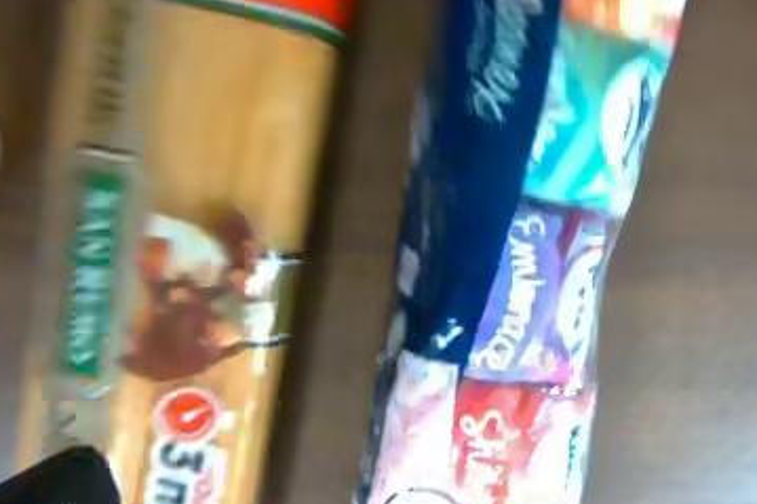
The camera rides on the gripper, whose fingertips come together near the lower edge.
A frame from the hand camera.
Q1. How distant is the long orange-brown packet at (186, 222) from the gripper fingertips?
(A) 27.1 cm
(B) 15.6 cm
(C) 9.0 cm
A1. B

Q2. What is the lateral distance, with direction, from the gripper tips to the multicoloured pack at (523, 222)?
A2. right 1.3 cm

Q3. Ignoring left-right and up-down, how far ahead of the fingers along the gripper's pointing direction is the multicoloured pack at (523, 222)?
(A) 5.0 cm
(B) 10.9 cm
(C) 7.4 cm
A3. B

